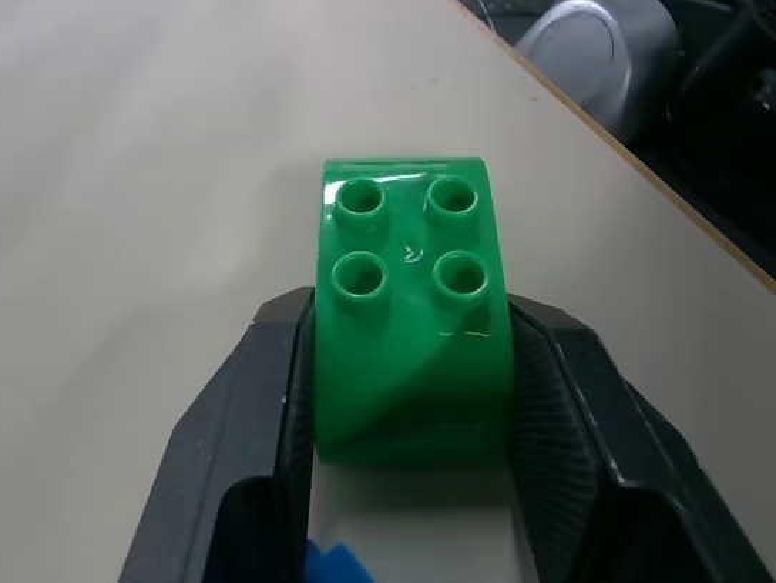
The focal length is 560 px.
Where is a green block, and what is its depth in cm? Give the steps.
Position in the image: (409, 337)
Edges: (316, 312), (509, 312)
Apparent size = 509 - 316 = 193 px
True size ≈ 2.9 cm
Distance = focal length × true size / apparent size = 560 × 2.9 / 193 = 8.4 cm
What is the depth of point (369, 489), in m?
0.09
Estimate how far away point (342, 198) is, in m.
0.10
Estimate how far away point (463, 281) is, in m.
0.09
